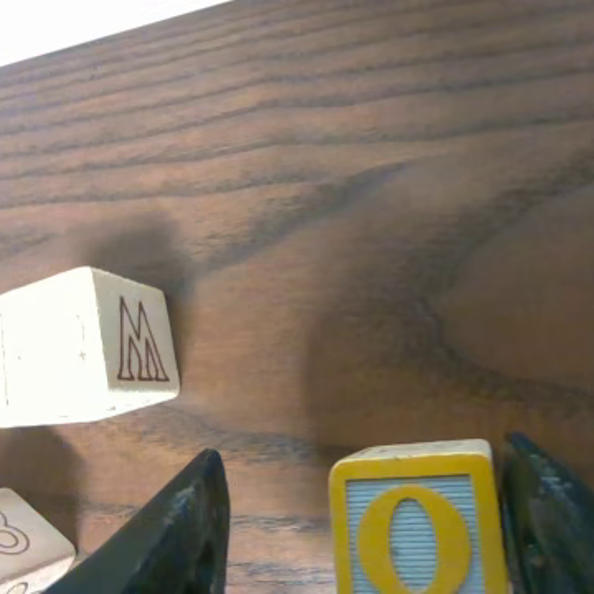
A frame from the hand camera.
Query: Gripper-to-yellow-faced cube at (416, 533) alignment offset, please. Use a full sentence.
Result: The lateral and vertical move bringing the gripper in line with the yellow-faced cube at (416, 533) is 0.012 meters right and 0.002 meters down.
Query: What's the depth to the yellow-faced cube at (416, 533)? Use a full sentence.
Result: The yellow-faced cube at (416, 533) is at a depth of 0.088 meters.
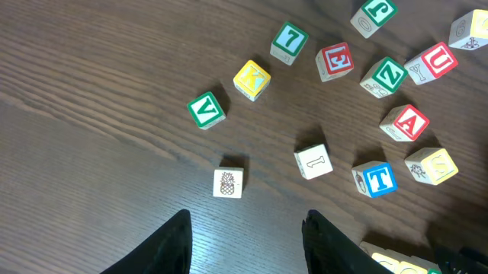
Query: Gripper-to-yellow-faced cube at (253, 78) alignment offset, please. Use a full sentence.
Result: The lateral and vertical move bringing the gripper in line with the yellow-faced cube at (253, 78) is 0.009 meters right and 0.012 meters up.
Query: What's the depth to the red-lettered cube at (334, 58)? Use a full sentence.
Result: The red-lettered cube at (334, 58) is at a depth of 0.265 meters.
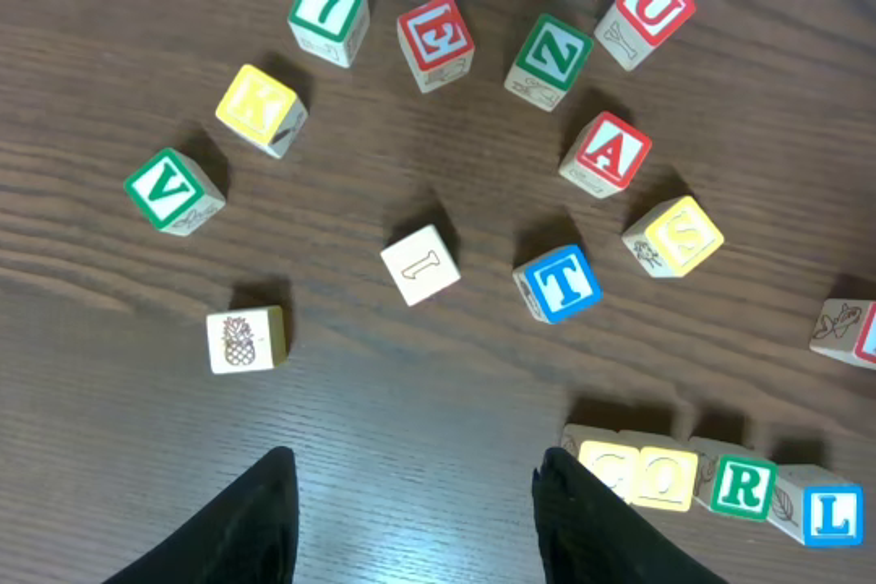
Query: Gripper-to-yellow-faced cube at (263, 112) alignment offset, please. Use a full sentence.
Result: The lateral and vertical move bringing the gripper in line with the yellow-faced cube at (263, 112) is 0.071 meters left and 0.039 meters up.
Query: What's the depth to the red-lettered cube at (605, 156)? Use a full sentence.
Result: The red-lettered cube at (605, 156) is at a depth of 0.257 meters.
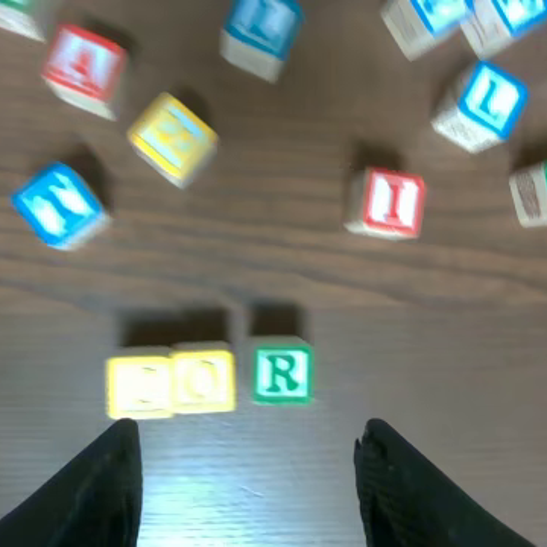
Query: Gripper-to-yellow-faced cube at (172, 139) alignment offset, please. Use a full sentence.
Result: The lateral and vertical move bringing the gripper in line with the yellow-faced cube at (172, 139) is 0.035 meters left and 0.026 meters up.
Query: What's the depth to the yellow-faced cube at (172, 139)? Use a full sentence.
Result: The yellow-faced cube at (172, 139) is at a depth of 0.240 meters.
